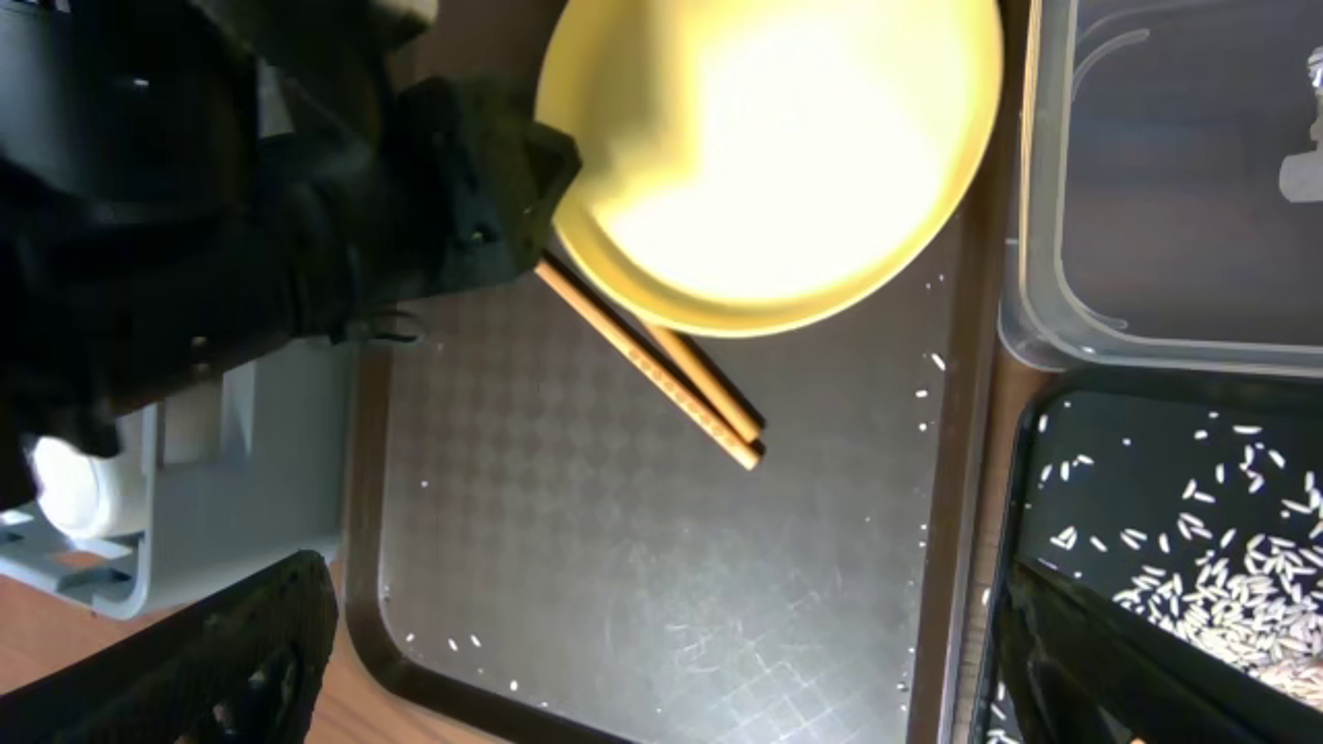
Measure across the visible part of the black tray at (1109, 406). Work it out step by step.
Actual span ≈ 6.5 cm
Edges: (1155, 373), (1155, 565)
Span in the image = 565 - 373 = 192 px
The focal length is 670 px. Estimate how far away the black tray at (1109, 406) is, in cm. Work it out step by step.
Depth = focal length × actual span / span in the image = 670 × 6.5 / 192 = 22.7 cm
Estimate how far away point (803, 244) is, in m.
0.271
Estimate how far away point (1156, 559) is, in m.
0.223
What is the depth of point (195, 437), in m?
0.307
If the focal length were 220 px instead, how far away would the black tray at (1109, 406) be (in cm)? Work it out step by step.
Depth = focal length × actual span / span in the image = 220 × 6.5 / 192 = 7.4 cm
